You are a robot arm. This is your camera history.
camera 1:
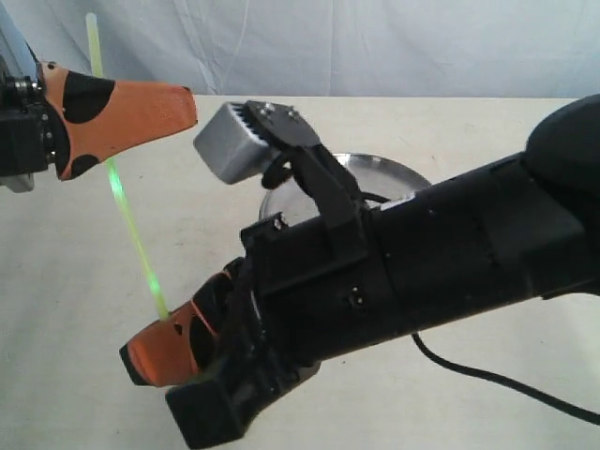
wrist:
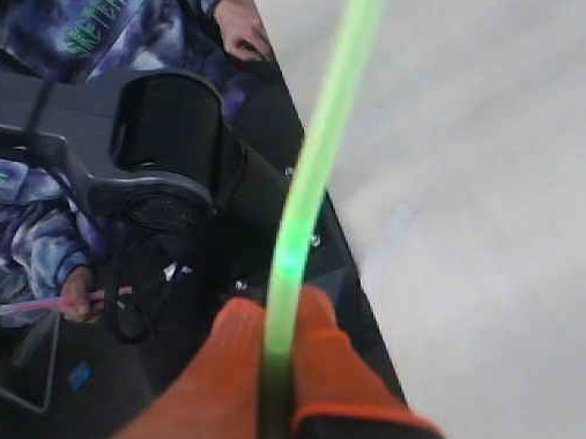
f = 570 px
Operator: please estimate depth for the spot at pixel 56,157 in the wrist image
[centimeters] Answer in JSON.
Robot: {"result_cm": 34.6}
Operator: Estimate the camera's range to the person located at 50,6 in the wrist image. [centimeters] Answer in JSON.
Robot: {"result_cm": 81.2}
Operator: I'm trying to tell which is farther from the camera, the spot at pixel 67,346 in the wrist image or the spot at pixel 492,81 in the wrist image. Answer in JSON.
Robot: {"result": "spot at pixel 67,346 in the wrist image"}
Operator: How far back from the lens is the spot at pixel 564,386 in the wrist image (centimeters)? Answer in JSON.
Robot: {"result_cm": 32.1}
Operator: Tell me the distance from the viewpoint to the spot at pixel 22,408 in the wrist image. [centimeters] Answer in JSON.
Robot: {"result_cm": 209.6}
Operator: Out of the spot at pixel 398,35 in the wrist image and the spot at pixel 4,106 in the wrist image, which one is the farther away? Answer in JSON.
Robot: {"result": "spot at pixel 398,35 in the wrist image"}
